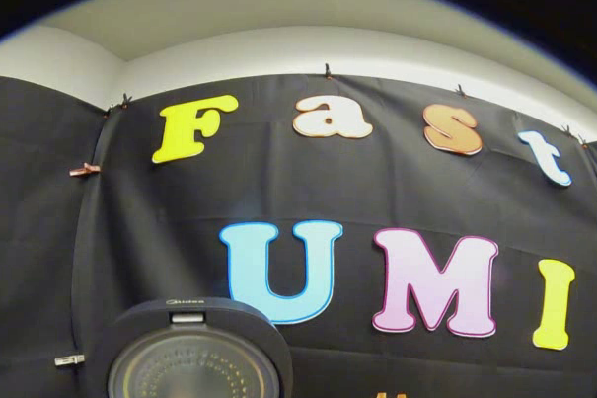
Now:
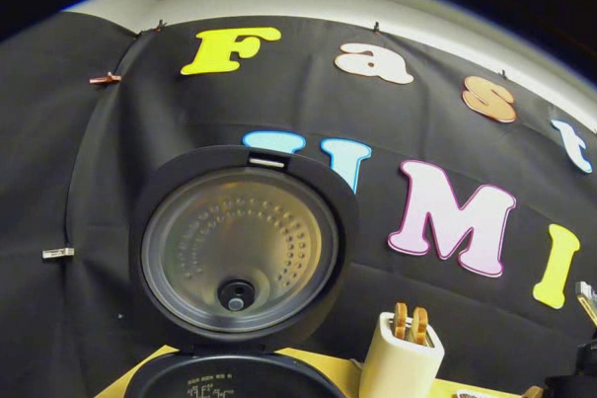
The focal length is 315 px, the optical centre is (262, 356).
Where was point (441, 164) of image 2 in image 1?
[414, 225]
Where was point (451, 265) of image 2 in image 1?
[440, 334]
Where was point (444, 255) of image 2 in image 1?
[432, 326]
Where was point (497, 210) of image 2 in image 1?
[480, 264]
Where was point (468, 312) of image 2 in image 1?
[466, 378]
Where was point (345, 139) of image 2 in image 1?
[316, 220]
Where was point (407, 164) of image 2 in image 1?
[380, 234]
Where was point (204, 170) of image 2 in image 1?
[142, 331]
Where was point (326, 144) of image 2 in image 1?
[298, 229]
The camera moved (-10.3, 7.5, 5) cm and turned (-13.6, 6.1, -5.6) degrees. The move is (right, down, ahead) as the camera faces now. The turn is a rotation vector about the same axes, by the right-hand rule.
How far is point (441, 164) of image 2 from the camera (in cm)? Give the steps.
Match in image 1: (414, 225)
Lens distortion: too large to triangulate
Depth by eye ≈ 59.3 cm
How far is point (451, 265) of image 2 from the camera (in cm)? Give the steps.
Match in image 1: (440, 334)
Lens distortion: too large to triangulate
Depth by eye ≈ 70.4 cm
